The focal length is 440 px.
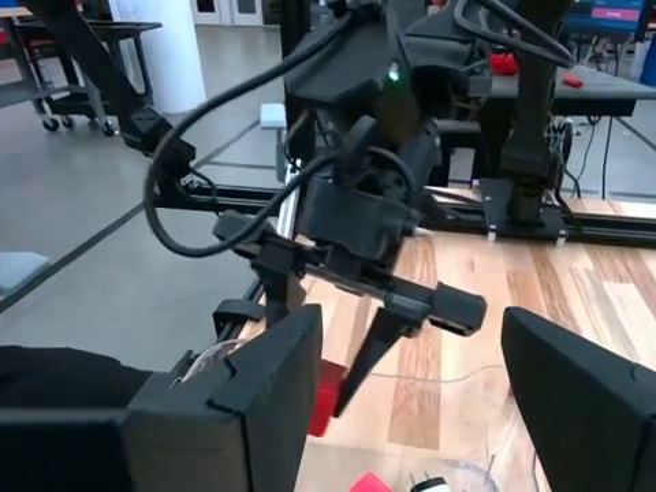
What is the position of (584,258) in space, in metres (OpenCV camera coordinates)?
(0.388, 0.020, 0.635)

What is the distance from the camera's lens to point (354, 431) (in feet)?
1.329

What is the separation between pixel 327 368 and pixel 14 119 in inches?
214.83

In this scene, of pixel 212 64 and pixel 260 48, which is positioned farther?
pixel 260 48

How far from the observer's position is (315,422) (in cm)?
26.7

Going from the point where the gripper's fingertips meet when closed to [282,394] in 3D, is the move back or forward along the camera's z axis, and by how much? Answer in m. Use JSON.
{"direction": "back", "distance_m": 0.033}

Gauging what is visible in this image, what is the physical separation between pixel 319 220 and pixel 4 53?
478.1cm

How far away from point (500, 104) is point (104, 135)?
393.0 cm

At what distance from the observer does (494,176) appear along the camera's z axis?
1.078 m

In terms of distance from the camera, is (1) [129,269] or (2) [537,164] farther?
(1) [129,269]

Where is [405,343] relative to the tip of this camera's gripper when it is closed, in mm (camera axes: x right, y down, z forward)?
(68, 92, 393)

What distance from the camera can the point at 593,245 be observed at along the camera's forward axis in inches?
26.17

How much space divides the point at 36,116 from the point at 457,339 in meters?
5.376

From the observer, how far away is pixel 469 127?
40.84 inches

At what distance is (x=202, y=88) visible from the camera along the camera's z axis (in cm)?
434.5

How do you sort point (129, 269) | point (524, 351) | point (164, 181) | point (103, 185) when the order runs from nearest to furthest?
point (524, 351), point (164, 181), point (129, 269), point (103, 185)

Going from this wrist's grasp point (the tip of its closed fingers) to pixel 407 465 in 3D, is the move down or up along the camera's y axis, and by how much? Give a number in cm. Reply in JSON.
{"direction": "down", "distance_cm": 16.9}

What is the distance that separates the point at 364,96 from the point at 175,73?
14.247ft

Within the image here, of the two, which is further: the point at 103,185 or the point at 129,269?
the point at 103,185

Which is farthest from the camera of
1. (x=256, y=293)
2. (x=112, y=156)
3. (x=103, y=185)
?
(x=112, y=156)

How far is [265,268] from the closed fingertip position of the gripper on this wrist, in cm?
19.1

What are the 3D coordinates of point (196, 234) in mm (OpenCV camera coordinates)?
(-706, -63, 2488)

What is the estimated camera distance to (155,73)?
408.3 cm

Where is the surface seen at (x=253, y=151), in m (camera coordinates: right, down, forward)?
(-0.573, -0.746, 3.565)

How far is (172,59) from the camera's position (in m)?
4.028

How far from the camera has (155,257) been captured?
90.94 inches
